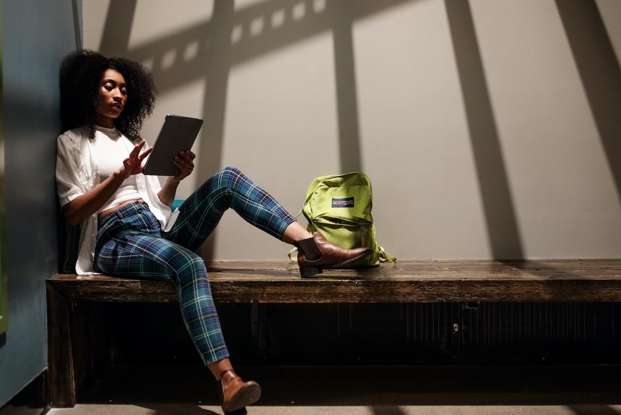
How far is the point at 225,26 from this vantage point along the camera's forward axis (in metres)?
3.14

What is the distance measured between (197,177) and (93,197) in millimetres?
741

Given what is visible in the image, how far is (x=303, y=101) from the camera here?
315cm

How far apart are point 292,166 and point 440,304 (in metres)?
1.07

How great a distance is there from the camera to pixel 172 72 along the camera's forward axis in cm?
316

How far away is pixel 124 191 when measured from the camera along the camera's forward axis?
8.98 feet

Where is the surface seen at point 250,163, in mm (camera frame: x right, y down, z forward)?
(-322, -235, 3164)

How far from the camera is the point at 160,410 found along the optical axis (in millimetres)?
2516

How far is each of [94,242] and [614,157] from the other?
2.67 m

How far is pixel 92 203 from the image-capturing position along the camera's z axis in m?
2.52

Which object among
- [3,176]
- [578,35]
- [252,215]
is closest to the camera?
[3,176]

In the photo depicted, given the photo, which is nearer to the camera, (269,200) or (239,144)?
(269,200)

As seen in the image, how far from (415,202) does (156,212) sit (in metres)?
1.34

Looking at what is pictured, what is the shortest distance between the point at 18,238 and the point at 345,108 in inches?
66.5

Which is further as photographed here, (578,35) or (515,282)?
(578,35)

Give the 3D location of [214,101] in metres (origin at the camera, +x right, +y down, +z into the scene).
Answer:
(-0.52, -0.57, 3.16)

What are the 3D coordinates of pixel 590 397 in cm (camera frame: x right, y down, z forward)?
(125, 85, 260)

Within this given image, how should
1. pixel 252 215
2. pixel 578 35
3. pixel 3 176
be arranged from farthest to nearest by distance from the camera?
pixel 578 35
pixel 252 215
pixel 3 176

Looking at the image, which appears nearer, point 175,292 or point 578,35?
point 175,292

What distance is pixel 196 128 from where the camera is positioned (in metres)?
2.58

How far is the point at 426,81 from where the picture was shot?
10.2 ft

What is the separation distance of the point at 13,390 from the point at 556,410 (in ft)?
7.09

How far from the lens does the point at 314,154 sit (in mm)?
3148
